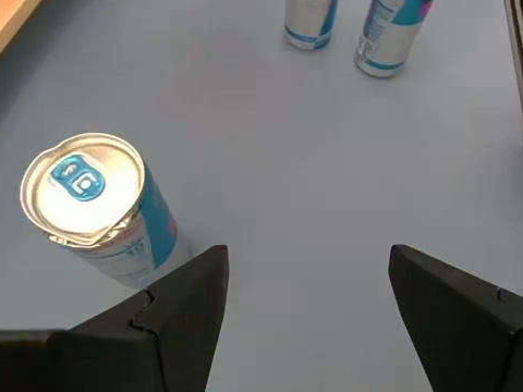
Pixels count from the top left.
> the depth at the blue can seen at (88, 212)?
140 millimeters
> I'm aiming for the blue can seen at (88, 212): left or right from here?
left
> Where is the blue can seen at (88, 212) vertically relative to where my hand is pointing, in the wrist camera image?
up: 3 millimeters
